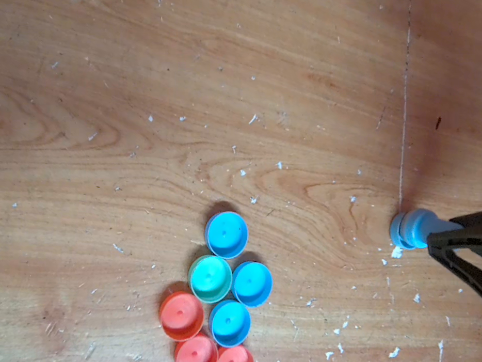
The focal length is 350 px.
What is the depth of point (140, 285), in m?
0.20
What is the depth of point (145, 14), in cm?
19.0
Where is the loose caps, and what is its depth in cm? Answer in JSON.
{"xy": [231, 325], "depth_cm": 22.1}
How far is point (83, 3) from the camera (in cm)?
17.9
